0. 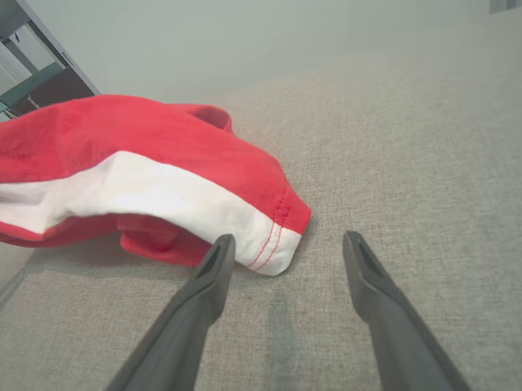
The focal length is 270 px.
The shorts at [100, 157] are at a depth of 147 millimetres.
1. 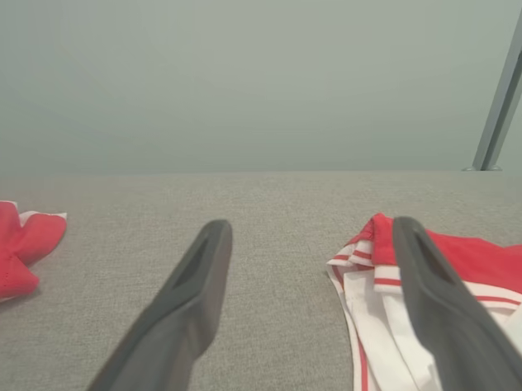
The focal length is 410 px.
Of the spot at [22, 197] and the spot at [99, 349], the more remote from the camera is the spot at [22, 197].
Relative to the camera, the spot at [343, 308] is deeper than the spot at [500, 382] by 198 millimetres.
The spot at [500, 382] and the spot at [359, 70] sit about 708 millimetres from each other.
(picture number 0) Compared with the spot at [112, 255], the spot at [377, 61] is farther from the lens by 55 millimetres.
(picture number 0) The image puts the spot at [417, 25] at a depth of 512 millimetres.
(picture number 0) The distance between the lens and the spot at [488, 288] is 86 millimetres.
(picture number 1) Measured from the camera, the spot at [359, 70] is 704 millimetres away.
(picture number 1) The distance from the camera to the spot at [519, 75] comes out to 738 millimetres.
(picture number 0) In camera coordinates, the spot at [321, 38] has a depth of 578 millimetres.
